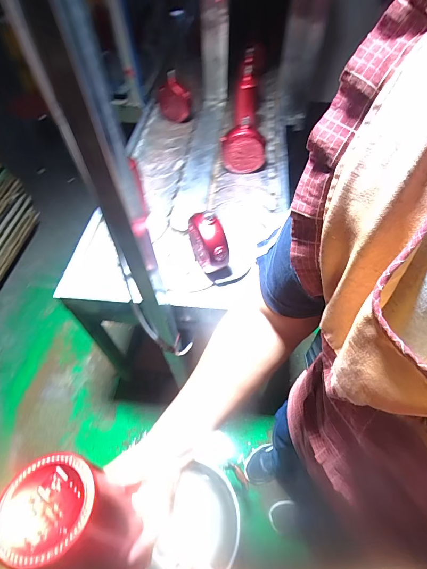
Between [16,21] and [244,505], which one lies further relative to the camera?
[244,505]

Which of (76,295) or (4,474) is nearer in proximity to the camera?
(76,295)

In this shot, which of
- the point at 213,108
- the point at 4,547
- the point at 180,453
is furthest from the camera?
the point at 213,108

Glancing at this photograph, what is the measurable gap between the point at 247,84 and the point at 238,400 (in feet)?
3.391

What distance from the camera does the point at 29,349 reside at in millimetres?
1326

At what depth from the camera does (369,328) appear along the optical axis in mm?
192

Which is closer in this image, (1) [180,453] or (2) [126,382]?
(1) [180,453]

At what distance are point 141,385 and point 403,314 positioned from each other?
1.267 meters

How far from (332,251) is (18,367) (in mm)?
1429

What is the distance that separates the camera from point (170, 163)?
103.2 cm

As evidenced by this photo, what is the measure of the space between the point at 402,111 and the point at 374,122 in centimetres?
1.4

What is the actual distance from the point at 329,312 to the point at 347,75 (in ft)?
0.540

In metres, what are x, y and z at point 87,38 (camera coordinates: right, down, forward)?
(-0.113, -0.221, 0.283)

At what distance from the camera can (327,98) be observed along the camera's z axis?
140.2 cm

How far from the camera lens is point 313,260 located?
0.258 metres

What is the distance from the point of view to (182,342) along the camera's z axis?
839mm

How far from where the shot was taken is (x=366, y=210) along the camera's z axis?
0.194 metres

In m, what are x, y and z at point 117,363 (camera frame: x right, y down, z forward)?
(-0.333, 0.274, 1.092)

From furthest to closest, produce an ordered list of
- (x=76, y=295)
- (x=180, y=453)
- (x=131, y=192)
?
1. (x=76, y=295)
2. (x=131, y=192)
3. (x=180, y=453)

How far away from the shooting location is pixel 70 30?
0.849ft

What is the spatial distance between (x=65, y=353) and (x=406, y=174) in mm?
1431

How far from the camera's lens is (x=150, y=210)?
0.892 metres

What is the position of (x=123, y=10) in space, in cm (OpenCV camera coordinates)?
(-27.8, -84.4, 97.1)
